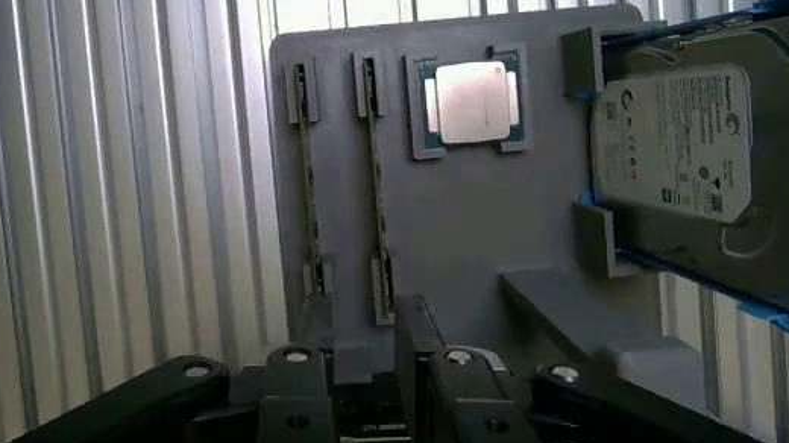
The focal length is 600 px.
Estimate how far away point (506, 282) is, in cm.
32.4
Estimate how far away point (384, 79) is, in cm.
30.9
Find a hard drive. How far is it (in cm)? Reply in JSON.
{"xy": [698, 109], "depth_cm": 23.5}
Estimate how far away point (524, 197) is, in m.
0.333
